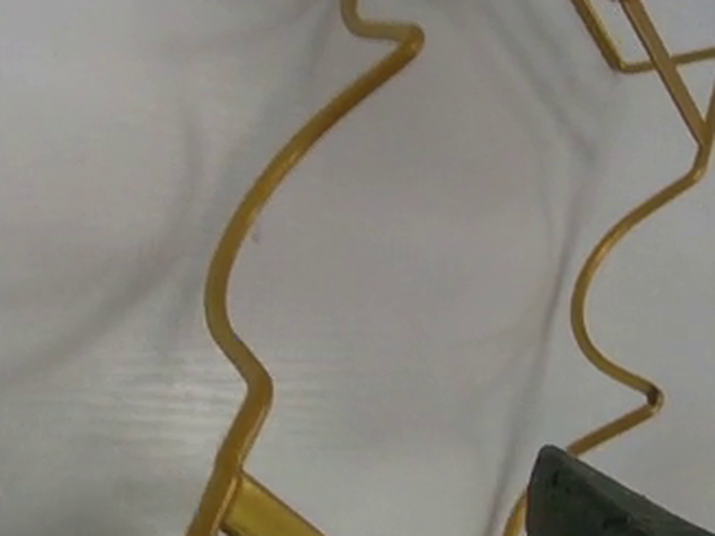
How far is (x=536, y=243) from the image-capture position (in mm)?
362

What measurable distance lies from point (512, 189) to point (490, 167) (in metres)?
0.015

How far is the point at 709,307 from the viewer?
18.93 inches

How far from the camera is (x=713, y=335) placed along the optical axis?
482 millimetres

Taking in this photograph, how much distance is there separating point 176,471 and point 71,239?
5.9 cm

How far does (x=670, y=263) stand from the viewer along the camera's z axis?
0.454m

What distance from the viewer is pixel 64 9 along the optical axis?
216mm

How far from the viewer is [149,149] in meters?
0.229

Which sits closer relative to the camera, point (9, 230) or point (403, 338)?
point (9, 230)

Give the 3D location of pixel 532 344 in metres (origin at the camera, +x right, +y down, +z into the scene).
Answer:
(0.063, 0.029, 0.350)

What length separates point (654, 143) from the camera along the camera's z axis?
1.498 feet

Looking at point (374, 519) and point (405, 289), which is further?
point (405, 289)

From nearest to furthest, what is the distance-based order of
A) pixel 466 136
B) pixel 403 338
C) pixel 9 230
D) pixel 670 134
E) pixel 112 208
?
pixel 9 230 → pixel 112 208 → pixel 403 338 → pixel 466 136 → pixel 670 134

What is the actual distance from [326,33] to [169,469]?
139 mm

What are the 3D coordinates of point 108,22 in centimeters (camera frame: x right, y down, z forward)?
(-5.9, -5.7, 22.5)

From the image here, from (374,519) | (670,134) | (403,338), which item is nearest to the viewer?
(374,519)

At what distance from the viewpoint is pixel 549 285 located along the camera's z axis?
1.199 ft

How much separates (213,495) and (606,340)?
26.2 centimetres

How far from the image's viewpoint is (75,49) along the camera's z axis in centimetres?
21.7

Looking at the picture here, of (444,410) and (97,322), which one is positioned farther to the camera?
(444,410)

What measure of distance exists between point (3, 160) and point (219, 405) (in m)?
0.078

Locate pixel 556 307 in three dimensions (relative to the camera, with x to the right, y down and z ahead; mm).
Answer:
(74, 16, 367)

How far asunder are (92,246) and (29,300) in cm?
2.1
